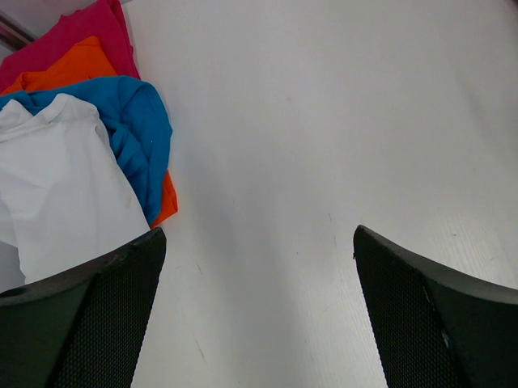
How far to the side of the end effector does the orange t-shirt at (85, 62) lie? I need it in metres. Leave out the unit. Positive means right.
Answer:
-0.222
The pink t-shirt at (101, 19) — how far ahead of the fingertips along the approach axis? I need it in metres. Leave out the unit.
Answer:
0.354
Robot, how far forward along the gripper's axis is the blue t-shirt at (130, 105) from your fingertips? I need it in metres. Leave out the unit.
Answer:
0.249
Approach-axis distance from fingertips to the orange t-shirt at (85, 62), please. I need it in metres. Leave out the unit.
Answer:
0.306
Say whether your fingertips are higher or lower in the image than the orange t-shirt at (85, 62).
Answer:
lower
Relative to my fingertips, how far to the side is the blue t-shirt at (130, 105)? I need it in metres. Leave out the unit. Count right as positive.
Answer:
-0.157
